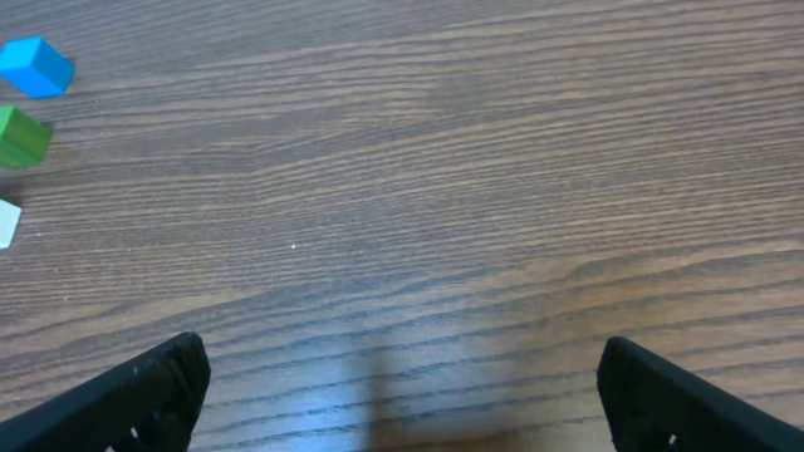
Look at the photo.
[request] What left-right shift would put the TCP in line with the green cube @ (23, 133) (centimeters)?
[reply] left 23.7 cm
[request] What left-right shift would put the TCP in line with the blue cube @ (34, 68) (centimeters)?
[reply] left 24.8 cm
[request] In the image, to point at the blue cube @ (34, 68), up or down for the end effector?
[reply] up
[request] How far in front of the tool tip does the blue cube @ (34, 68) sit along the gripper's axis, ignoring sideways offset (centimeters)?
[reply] ~21.4 cm
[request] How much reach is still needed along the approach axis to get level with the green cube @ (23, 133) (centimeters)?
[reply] ~17.4 cm
